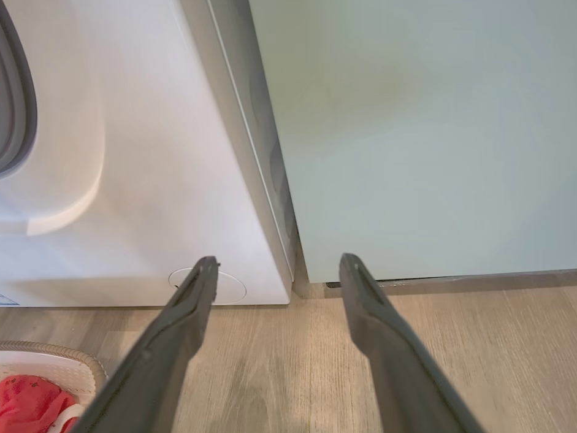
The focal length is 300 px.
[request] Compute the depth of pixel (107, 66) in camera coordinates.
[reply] It's about 0.194 metres away.
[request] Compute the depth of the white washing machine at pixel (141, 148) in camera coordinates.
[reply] It's about 0.244 metres away.
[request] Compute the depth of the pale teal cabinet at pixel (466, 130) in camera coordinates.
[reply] It's about 0.230 metres away.
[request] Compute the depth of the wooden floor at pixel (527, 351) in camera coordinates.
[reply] It's about 0.397 metres away.
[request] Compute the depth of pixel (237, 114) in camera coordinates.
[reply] It's about 0.228 metres away.
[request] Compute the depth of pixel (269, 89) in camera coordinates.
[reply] It's about 0.208 metres away.
